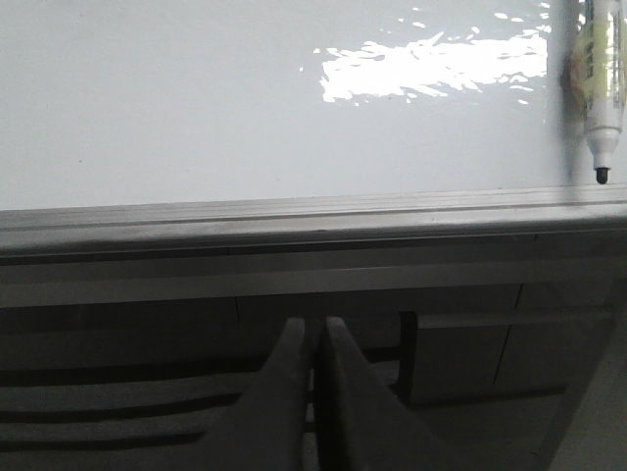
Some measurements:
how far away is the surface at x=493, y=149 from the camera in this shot 0.25 meters
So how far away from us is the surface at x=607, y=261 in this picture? 0.26 meters
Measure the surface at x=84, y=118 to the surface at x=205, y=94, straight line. 0.06 meters
